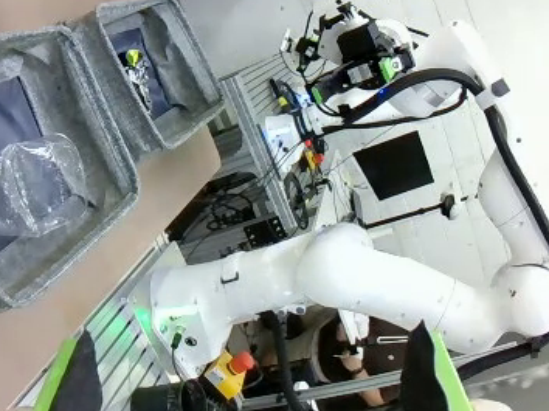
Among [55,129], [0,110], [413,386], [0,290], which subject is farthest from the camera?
[55,129]

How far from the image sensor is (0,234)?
0.510 metres

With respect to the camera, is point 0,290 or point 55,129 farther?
point 55,129

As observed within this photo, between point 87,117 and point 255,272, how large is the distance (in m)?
0.434

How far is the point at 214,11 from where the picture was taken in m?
3.417

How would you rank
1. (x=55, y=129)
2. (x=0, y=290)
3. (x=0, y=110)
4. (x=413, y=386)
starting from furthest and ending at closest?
(x=55, y=129) > (x=0, y=110) > (x=0, y=290) > (x=413, y=386)

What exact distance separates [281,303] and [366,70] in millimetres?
416

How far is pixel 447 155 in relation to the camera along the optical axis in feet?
11.477

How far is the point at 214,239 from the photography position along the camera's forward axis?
7.668 ft

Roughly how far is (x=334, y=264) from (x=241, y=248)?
56.17 inches

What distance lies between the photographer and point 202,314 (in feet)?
3.171

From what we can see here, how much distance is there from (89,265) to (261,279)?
0.363 m

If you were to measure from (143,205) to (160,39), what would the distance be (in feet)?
1.030

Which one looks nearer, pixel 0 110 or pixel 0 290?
pixel 0 290

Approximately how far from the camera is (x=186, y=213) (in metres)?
2.436

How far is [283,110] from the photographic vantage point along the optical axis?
7.090 ft

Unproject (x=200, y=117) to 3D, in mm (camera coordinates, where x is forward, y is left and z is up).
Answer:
(936, 123, 150)

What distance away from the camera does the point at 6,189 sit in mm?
524

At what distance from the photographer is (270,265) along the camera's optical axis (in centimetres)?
94.6

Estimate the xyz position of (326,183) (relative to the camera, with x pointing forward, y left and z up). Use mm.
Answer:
(2461, -230, 95)

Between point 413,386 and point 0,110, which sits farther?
point 0,110

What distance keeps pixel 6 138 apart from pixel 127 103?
0.193m

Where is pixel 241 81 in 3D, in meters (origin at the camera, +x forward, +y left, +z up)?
(2.037, 0.119, 0.458)
